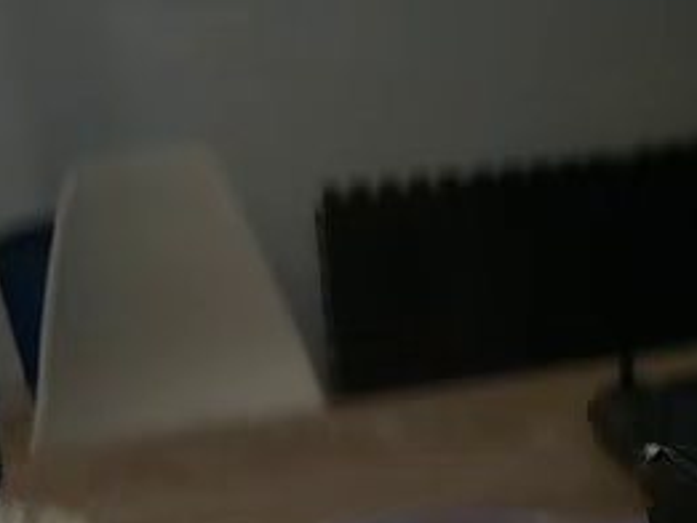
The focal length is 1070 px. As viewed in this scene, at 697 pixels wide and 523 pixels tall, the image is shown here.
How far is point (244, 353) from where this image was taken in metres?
0.891

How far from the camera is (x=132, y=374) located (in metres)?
0.851

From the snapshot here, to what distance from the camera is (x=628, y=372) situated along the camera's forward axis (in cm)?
53.7

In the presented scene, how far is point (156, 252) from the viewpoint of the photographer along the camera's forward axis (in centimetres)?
86.9

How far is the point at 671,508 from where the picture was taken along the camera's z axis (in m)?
0.099

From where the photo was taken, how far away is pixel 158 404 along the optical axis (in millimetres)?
854
